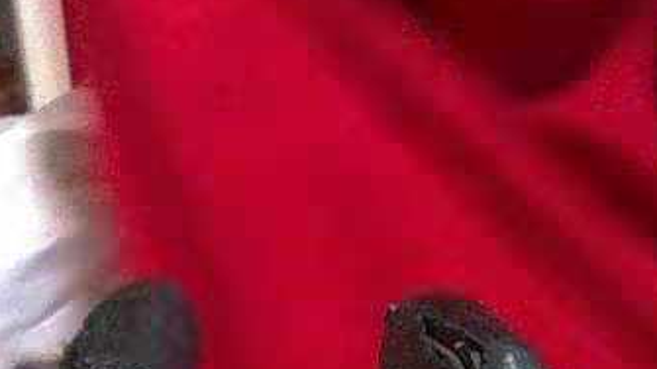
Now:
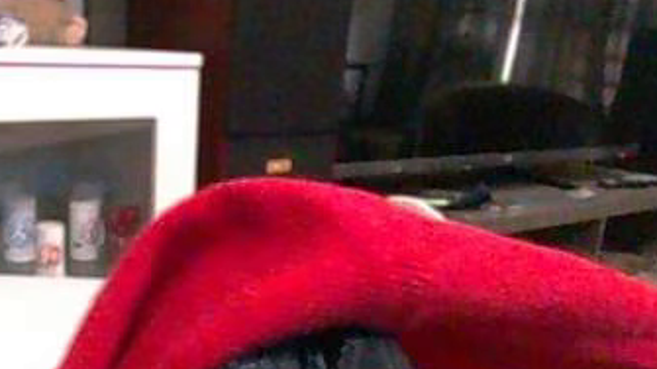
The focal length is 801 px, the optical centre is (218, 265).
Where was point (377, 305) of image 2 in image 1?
on the gripper
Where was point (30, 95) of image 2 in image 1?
out of view
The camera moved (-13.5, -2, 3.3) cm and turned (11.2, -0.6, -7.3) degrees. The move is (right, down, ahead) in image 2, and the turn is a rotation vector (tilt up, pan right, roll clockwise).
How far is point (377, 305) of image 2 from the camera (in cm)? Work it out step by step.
Same point in image 1: it moves with the camera, so can't triangulate
Depth ≈ 7.2 cm
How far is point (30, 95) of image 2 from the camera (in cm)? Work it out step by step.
Same point in image 1: out of view, so can't triangulate
Depth ≈ 93.4 cm
